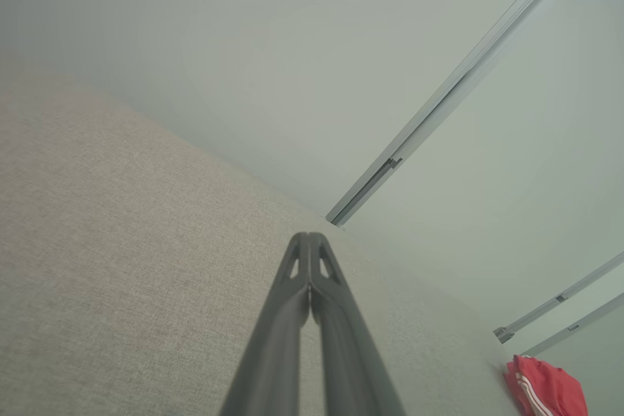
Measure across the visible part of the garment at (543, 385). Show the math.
Actual size ≈ 11.9 cm
Edge pixels: (507, 385), (580, 385)
Size in pixels = 580 - 507 = 73 px
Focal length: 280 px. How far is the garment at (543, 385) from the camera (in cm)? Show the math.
Distance = focal length * actual size / size in pixels = 280 * 11.9 / 73 = 45.6 cm
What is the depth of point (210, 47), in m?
0.577
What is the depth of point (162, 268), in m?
0.221
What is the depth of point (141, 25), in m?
0.539
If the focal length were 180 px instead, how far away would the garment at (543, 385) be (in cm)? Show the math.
Distance = focal length * actual size / size in pixels = 180 * 11.9 / 73 = 29.3 cm
